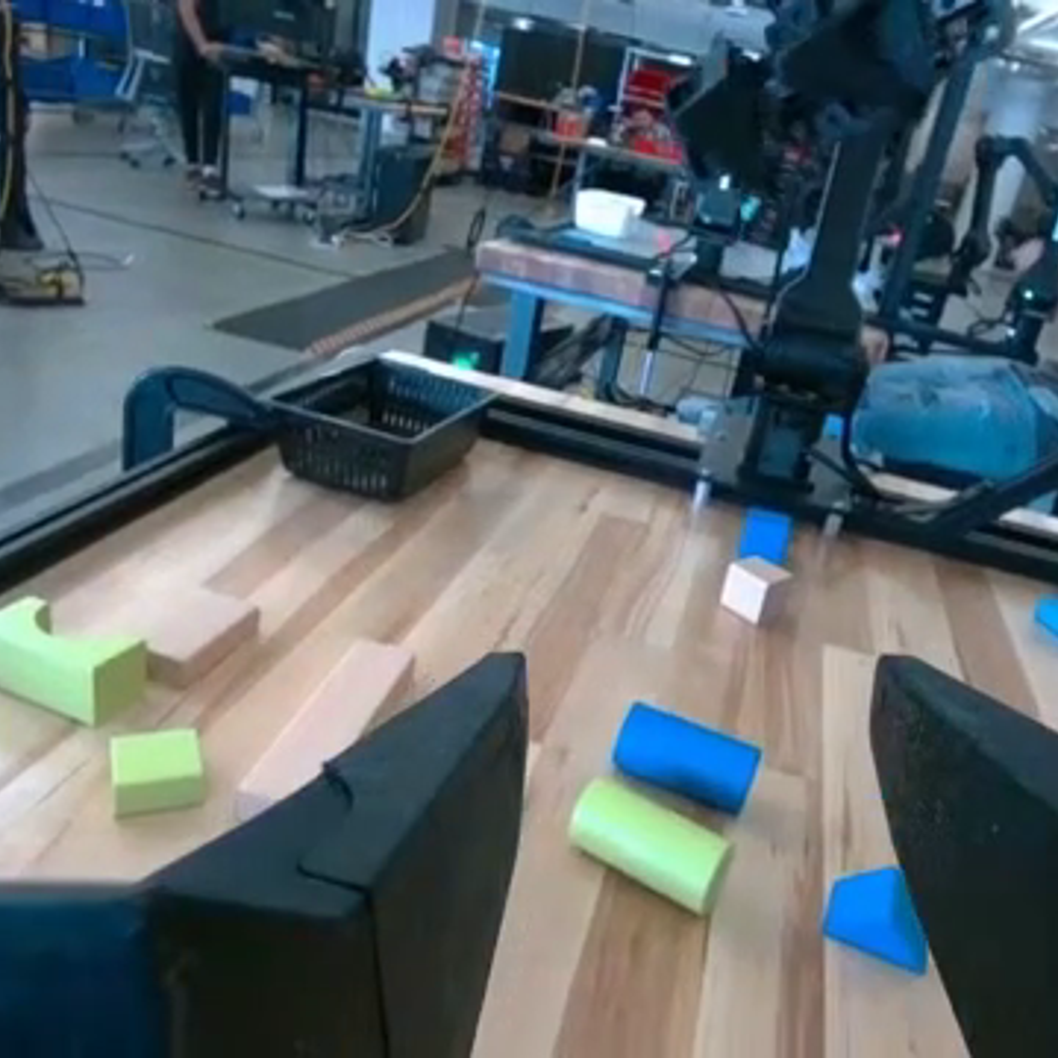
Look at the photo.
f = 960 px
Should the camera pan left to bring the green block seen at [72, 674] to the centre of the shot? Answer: yes
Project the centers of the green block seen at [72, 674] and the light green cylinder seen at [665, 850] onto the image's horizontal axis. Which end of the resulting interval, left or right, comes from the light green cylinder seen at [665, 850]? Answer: right
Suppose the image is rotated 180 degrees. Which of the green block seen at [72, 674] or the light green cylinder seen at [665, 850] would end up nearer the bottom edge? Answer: the green block
